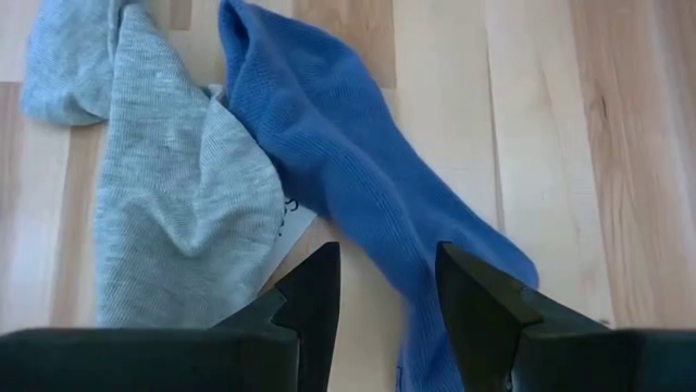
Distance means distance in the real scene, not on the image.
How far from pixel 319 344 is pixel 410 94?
116 millimetres

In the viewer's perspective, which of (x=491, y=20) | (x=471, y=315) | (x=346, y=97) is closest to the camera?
(x=471, y=315)

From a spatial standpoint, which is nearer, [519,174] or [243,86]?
[243,86]

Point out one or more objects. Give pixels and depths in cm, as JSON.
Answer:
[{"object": "blue sock", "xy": [348, 173], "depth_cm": 12.2}]

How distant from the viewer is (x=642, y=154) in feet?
0.52

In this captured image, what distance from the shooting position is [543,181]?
0.15 meters

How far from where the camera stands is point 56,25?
0.14 metres

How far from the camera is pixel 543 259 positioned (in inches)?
5.78

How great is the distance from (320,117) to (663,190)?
0.513ft

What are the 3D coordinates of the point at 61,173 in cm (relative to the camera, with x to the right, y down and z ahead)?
(-11.6, -1.0, 13.9)

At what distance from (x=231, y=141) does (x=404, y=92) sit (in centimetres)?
7.7

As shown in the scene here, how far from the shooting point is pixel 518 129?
0.514 ft

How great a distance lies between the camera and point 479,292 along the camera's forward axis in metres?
0.07

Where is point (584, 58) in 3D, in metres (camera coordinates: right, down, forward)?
(0.110, -0.066, 0.166)

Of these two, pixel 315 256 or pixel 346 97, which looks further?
pixel 346 97

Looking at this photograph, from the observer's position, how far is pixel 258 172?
0.405ft

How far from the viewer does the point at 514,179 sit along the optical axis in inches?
6.00

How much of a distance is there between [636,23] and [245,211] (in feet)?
0.67
